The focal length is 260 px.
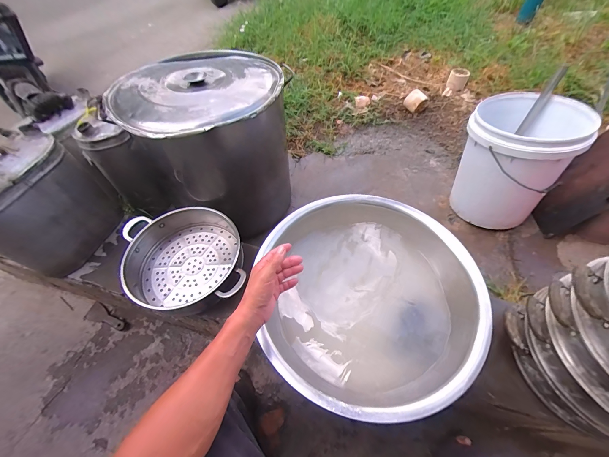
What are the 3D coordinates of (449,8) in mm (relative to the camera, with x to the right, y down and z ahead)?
(1100, -1670, 1998)

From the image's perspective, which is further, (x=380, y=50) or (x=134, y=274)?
(x=380, y=50)

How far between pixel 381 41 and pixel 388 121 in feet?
2.629

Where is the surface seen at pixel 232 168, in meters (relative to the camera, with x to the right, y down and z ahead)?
(-0.210, -0.174, 0.764)

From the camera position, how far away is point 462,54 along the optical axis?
1676 mm

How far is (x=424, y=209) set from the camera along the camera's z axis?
3.467 feet

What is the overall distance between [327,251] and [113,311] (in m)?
0.913

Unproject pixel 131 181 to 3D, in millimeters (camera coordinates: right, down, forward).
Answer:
(-624, -168, 951)

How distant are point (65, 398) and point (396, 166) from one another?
5.080ft

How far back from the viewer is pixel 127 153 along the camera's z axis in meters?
0.861

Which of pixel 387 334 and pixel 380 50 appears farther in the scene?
pixel 380 50

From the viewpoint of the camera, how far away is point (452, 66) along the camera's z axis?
165.2 cm

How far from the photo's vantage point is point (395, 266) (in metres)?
0.694

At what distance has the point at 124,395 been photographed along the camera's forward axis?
33.90 inches

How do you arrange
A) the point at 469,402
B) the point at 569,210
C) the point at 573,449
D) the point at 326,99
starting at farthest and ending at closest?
the point at 326,99
the point at 569,210
the point at 573,449
the point at 469,402

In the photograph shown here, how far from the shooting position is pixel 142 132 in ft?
1.986

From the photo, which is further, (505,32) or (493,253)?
(505,32)

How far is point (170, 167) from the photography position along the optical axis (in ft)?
2.658

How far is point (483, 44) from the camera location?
5.466 feet

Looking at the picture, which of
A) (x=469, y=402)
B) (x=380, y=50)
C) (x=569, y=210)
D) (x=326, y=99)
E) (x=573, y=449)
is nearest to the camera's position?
(x=469, y=402)

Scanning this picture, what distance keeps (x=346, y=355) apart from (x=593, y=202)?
3.088 feet

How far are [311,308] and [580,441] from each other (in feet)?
2.319

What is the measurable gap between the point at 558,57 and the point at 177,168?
2427mm
